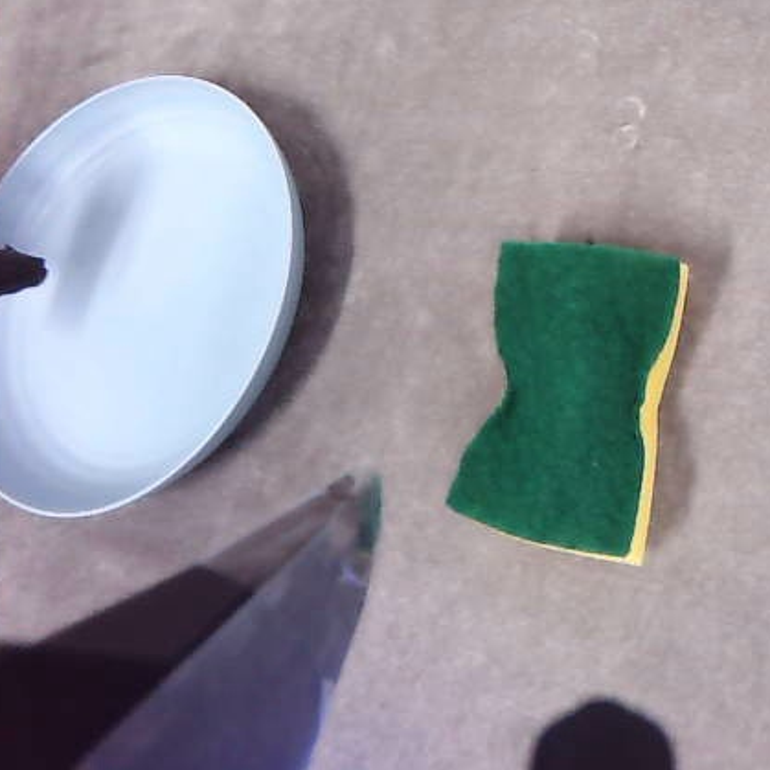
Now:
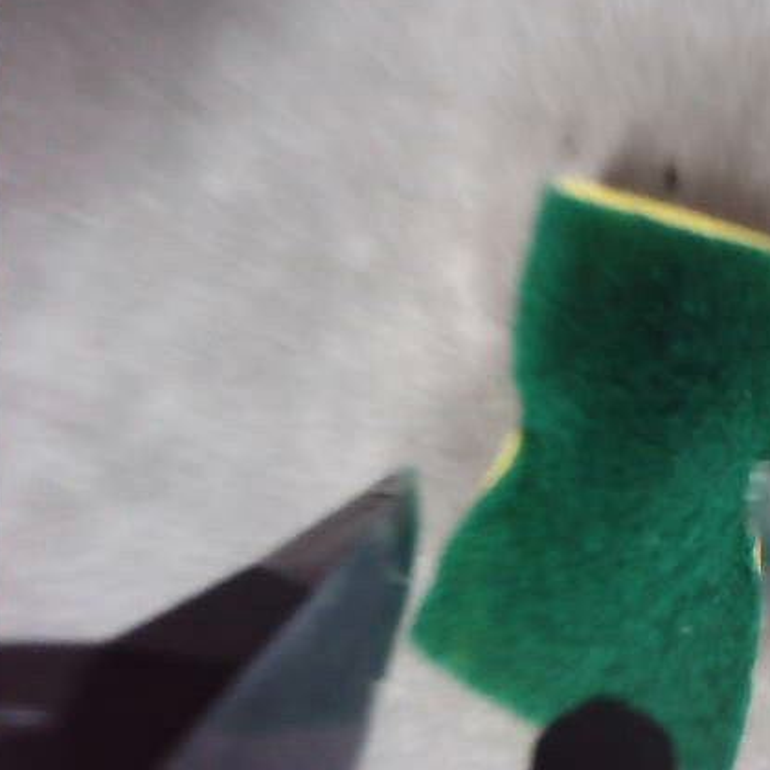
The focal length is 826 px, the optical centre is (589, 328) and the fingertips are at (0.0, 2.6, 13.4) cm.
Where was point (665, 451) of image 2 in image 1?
[572, 364]
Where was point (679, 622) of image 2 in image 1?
[590, 459]
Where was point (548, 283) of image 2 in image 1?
[507, 291]
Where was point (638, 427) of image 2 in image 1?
[557, 354]
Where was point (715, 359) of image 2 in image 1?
[594, 311]
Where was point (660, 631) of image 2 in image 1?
[580, 465]
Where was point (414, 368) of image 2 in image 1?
[454, 380]
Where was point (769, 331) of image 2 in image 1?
[620, 291]
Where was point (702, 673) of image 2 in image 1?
[606, 487]
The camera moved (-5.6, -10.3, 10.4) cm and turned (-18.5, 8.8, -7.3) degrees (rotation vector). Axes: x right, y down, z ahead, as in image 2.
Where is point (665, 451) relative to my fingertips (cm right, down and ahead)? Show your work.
Same point in image 1: (572, 364)
Lens distortion: small
With the camera's turn undone = (572, 364) rotated by (18.5, -8.8, 7.3) degrees = (453, 79)
Parallax in y = 79 - 451 = -372 px
Pixels from centre = 79 - 328 = -249 px
Depth = (focal length × move down - pixels from centre × move ahead) / parallax = (826 × (-10.3) - (-249) × 10.4) / (-372) = (-8507.8 - (-2589.6)) / (-372) = -5918.2 / (-372) = 15.9 cm
Right of the camera = (x - centre x) × depth / focal length = (665 - 589) × 15.9 / 826 = 1.5 cm
Down from the camera = (y - centre y) × depth / focal length = (451 - 328) × 15.9 / 826 = 2.4 cm
From the fingertips = (right, down, depth) - fingertips = (1.5, 2.4, 15.9) - (0.0, 2.6, 13.4) = (1.5, -0.2, 2.5) cm
Between the fingers? no
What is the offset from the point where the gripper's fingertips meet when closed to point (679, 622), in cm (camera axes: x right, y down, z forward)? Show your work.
Same point in image 1: (590, 459)
Lens distortion: small
With the camera's turn undone = (590, 459) rotated by (18.5, -8.8, 7.3) degrees = (462, 181)
Parallax in y = 181 - 622 = -441 px
Pixels from centre = 181 - 328 = -147 px
Depth = (focal length × move down - pixels from centre × move ahead) / parallax = (826 × (-10.3) - (-147) × 10.4) / (-441) = (-8507.8 - (-1528.8)) / (-441) = -6979 / (-441) = 15.8 cm
Right of the camera = (x - centre x) × depth / focal length = (679 - 589) × 15.8 / 826 = 1.7 cm
Down from the camera = (y - centre y) × depth / focal length = (622 - 328) × 15.8 / 826 = 5.6 cm
From the fingertips = (right, down, depth) - fingertips = (1.7, 5.6, 15.8) - (0.0, 2.6, 13.4) = (1.7, 3.0, 2.4) cm
Between the fingers? no
